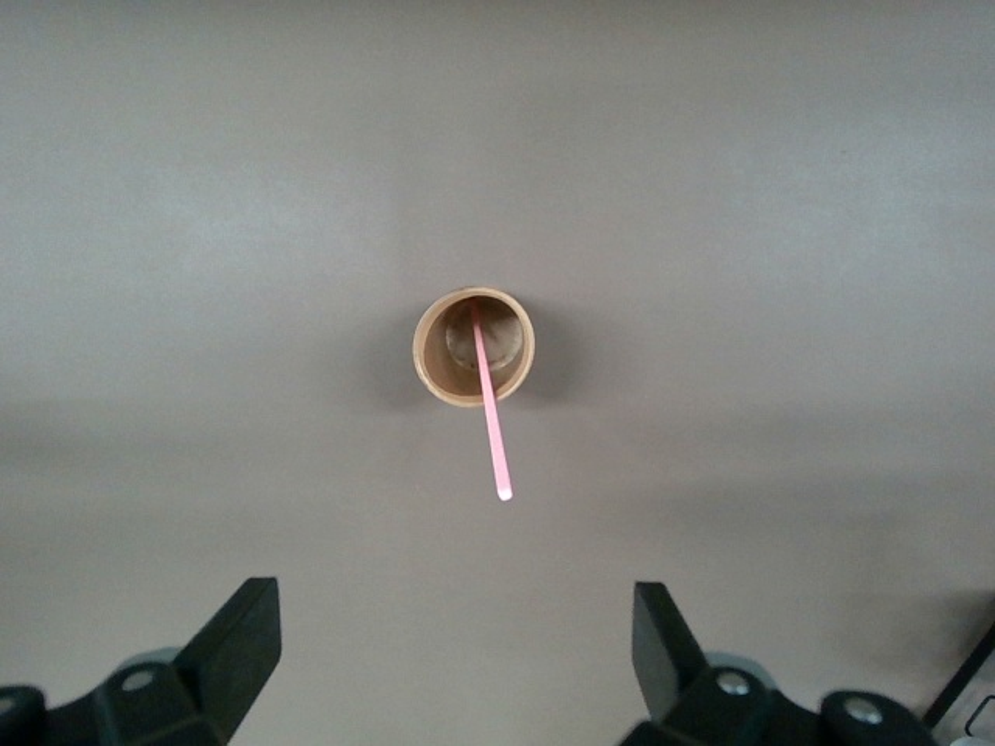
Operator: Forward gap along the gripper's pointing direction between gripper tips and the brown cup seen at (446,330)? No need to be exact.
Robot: Approximately 36 cm.
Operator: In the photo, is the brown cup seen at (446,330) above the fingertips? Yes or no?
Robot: Yes.
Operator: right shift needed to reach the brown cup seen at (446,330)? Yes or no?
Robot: No.
